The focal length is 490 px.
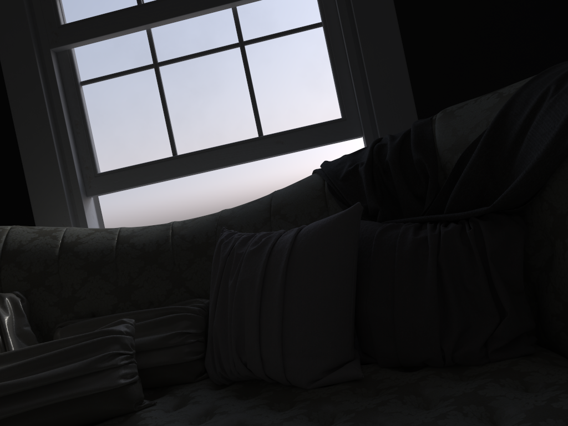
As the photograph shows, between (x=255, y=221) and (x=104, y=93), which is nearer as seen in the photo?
(x=255, y=221)

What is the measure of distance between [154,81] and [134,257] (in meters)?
1.03

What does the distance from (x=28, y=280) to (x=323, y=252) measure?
3.64 feet

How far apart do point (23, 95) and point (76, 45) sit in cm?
34

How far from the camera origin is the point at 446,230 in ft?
4.14

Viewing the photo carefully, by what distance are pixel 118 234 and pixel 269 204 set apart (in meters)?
0.59

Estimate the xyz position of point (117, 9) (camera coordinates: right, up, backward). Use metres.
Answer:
(-0.79, 1.01, -2.33)

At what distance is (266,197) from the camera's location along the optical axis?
1832 mm

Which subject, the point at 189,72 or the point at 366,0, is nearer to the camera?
the point at 366,0

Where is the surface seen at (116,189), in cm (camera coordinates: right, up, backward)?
(-81, 16, -238)

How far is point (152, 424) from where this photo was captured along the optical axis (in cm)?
120

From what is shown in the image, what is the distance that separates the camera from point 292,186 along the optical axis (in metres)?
1.82

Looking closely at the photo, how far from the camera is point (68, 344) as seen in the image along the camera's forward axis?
1389mm

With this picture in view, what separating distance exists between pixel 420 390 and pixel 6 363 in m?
1.08

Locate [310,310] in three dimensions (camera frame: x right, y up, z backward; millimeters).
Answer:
(67, -225, -1256)

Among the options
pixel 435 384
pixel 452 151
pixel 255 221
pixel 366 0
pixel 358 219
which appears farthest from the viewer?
pixel 366 0

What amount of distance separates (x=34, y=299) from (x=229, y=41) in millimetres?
1428

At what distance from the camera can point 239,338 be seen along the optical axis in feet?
4.39

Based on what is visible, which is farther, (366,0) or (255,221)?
(366,0)

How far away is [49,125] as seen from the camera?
2.32 m

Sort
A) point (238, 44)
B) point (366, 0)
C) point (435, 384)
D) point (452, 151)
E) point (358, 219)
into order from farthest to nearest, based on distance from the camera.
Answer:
point (238, 44) > point (366, 0) > point (452, 151) > point (358, 219) > point (435, 384)

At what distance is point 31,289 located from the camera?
5.68 feet

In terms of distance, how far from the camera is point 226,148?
233cm
